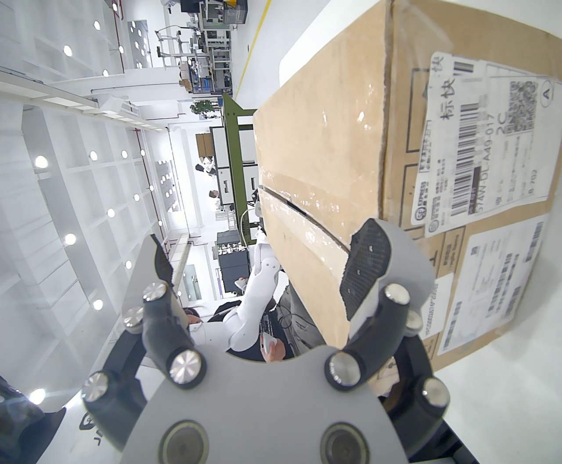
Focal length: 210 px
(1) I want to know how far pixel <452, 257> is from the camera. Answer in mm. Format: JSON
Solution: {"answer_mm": 113}
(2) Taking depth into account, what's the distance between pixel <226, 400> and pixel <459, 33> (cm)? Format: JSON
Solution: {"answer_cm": 15.1}
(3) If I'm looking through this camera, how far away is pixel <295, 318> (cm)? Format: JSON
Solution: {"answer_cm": 85.6}
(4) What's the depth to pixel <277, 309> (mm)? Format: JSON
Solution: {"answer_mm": 1054}
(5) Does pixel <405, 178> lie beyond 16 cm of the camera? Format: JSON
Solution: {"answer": false}
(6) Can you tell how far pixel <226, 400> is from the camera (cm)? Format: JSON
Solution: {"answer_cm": 5.1}
